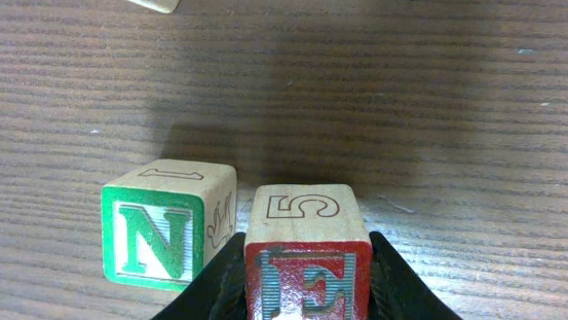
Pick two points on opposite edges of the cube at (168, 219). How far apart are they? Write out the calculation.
Real size ≈ 4.0 cm
Endpoints: (168, 160), (168, 289)
Size in pixels = 289 - 160 = 129 px
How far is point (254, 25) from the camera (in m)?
0.107
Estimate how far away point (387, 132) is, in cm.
10.9
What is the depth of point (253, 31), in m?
0.108
